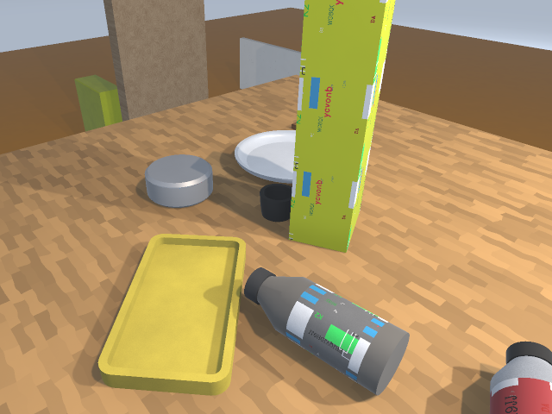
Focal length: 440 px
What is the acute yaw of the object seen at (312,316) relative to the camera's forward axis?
roughly 54 degrees
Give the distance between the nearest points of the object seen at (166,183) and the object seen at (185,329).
roughly 0.071 m
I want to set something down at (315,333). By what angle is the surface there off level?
roughly 63 degrees
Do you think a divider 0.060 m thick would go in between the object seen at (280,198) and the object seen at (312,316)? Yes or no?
yes
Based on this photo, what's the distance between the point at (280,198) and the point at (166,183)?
roughly 0.139 m
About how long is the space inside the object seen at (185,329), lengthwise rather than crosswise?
roughly 0.162 m
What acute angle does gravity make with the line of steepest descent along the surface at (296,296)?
roughly 67 degrees
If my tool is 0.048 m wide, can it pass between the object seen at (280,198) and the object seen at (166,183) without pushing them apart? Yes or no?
yes
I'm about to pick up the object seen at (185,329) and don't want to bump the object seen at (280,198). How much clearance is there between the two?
roughly 0.063 m
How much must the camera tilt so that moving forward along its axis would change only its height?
roughly 57 degrees
